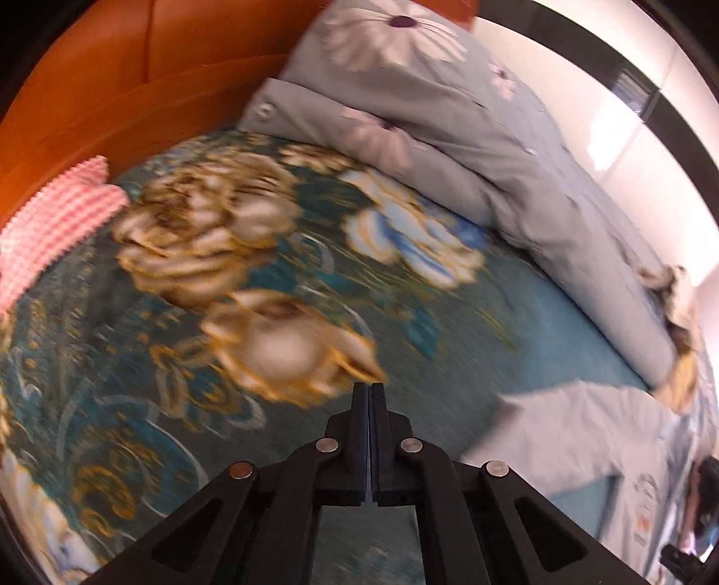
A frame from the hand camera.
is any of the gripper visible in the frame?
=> Yes, at the bottom.
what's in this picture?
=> A wrist or gripper camera view of a bed with a floral cover, folded bedding, a light-coloured garment and black gripper jaws in front.
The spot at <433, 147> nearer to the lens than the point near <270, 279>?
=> No.
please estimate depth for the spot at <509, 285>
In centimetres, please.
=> Approx. 28.7cm.
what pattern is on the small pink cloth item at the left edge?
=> Pink and white checks.
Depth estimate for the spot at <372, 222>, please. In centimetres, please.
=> Approx. 28.1cm.
